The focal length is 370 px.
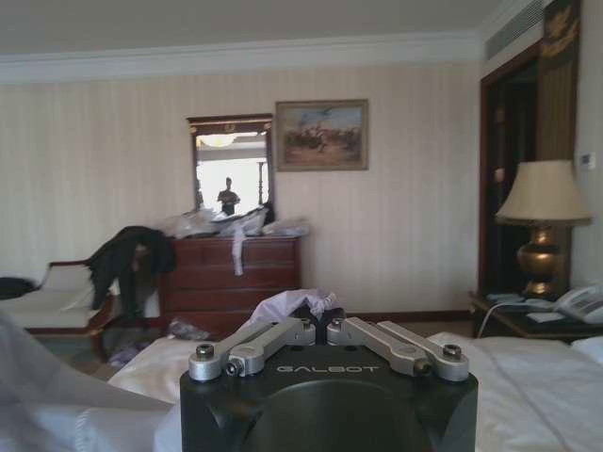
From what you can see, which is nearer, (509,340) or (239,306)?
(509,340)

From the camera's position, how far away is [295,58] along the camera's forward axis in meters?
3.22

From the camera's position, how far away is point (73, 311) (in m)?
2.75

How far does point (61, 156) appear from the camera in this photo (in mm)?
3401

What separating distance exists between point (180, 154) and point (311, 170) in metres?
1.20

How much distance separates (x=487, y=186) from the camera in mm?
3140

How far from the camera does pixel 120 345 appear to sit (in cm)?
305.0

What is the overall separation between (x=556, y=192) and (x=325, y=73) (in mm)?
2099

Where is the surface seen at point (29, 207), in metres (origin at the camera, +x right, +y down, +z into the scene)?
(-2.530, -0.199, 3.461)

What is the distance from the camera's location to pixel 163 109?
3.31 m

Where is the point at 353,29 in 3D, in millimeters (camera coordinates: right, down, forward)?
(467, -1637, 3012)

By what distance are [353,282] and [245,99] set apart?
1.92m

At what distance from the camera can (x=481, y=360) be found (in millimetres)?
1148

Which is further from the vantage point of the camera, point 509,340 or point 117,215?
point 117,215

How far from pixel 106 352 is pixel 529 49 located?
3.72 m

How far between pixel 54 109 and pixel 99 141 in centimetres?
51.0

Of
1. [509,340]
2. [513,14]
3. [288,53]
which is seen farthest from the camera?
[288,53]

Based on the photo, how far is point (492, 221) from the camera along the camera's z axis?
10.357ft

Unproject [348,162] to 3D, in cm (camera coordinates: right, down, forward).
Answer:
(45.4, -58.8, 327.8)

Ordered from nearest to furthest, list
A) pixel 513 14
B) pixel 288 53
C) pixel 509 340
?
pixel 509 340 → pixel 513 14 → pixel 288 53

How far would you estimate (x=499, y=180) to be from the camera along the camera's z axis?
10.227 feet

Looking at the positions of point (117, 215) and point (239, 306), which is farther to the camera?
point (117, 215)

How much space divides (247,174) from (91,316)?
5.474 feet
